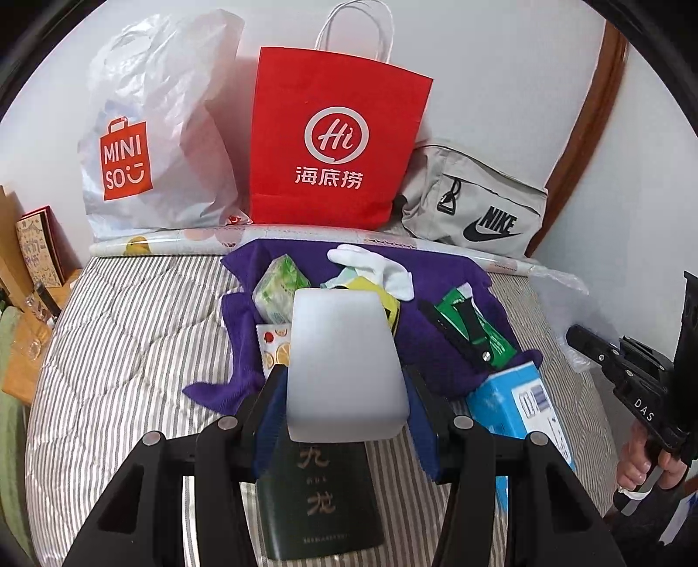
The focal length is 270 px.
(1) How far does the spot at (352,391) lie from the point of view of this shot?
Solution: 104 mm
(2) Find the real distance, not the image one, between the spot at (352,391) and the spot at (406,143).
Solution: 352 mm
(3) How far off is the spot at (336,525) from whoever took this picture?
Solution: 125 mm
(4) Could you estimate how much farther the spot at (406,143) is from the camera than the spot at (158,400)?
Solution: 124 mm
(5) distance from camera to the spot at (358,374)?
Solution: 108 mm
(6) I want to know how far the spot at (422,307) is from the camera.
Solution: 347 mm
